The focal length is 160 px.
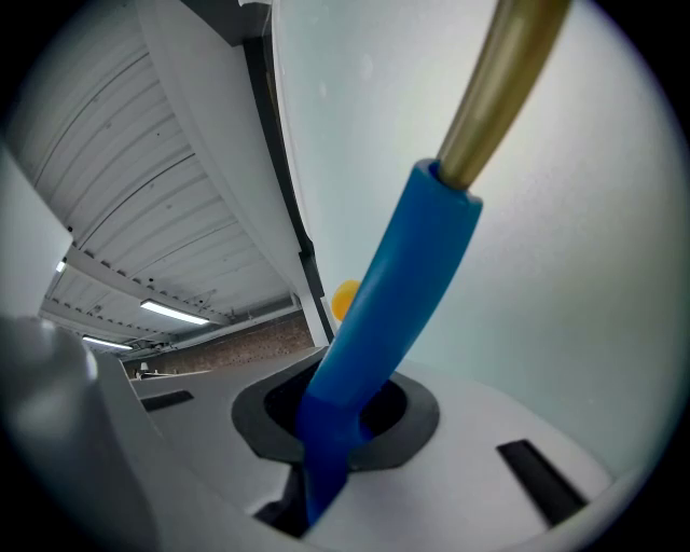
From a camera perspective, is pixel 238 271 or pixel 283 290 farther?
pixel 283 290

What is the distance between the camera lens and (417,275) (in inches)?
1.68

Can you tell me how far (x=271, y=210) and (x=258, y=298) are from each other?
1.717m

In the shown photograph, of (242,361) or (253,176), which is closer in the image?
(253,176)

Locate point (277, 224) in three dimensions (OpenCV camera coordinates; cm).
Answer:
(-50.0, -35.0, 114.5)

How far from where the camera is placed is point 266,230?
3.735 feet

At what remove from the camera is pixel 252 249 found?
148.6 centimetres

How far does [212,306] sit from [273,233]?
1.803 m

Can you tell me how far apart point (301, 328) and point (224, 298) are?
4.603 feet

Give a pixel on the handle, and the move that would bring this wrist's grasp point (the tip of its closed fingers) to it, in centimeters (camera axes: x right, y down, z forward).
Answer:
(394, 291), offset (2.1, -4.7, -6.1)

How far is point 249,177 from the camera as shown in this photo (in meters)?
0.770

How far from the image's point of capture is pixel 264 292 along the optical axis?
224.4 centimetres

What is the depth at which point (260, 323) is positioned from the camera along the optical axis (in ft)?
8.996

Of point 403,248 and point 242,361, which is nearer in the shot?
point 403,248

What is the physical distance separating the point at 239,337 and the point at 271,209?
2.649 metres

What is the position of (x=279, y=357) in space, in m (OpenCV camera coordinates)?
(-1.115, 1.479, 2.512)

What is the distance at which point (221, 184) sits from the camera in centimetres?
73.2

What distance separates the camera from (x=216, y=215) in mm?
1005
